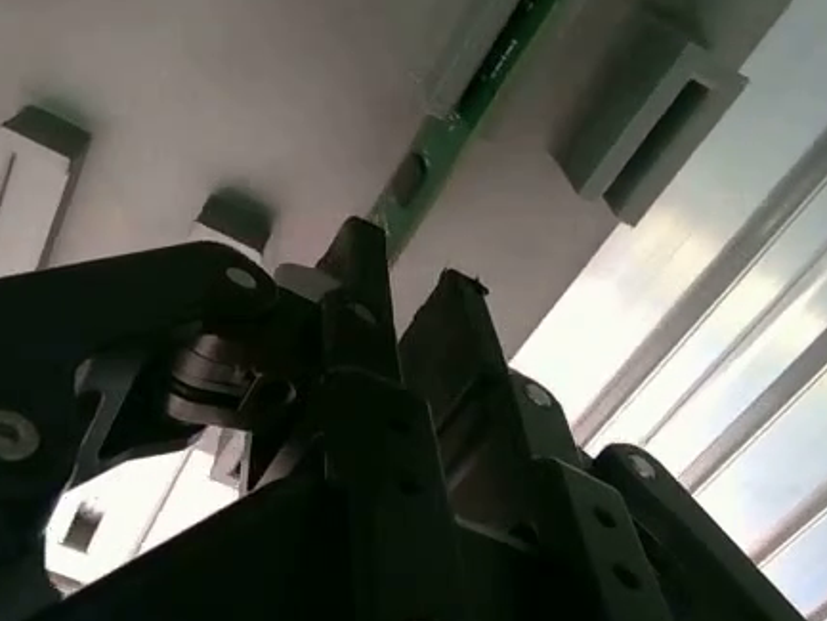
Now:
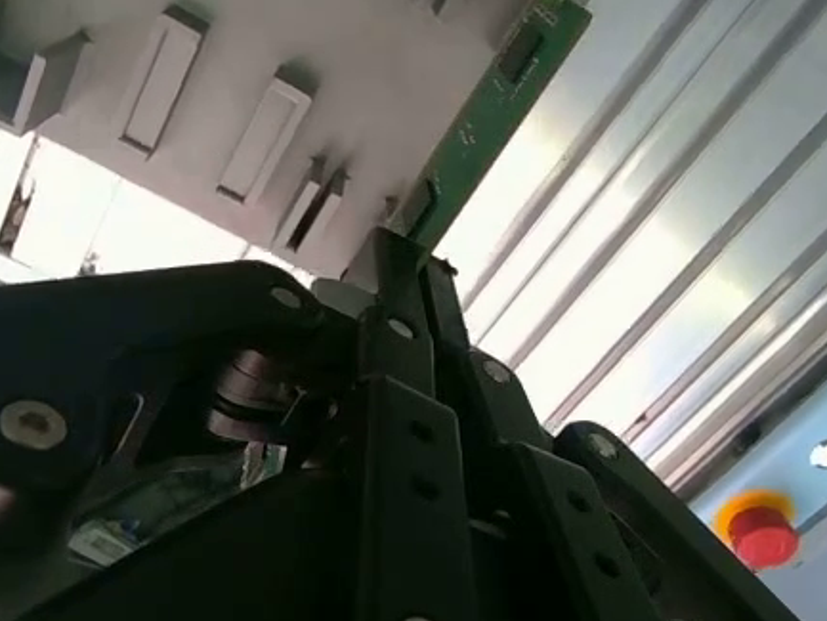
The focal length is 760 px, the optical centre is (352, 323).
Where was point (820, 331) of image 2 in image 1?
out of view
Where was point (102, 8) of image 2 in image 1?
out of view
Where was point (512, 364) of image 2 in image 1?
hidden
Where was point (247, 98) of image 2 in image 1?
hidden
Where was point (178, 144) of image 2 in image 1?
hidden
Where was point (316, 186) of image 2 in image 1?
hidden
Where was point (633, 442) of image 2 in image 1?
out of view
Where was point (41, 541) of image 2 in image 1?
on the gripper
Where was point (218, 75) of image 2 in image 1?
[113, 211]
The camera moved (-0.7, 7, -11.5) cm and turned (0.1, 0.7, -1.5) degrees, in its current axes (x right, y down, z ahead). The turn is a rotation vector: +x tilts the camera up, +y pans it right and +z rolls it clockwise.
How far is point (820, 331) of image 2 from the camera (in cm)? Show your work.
Match in image 1: out of view, so can't triangulate
Depth by eye ≈ 35.7 cm
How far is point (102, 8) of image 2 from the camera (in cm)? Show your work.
Match in image 1: out of view, so can't triangulate
Depth by eye ≈ 28.9 cm
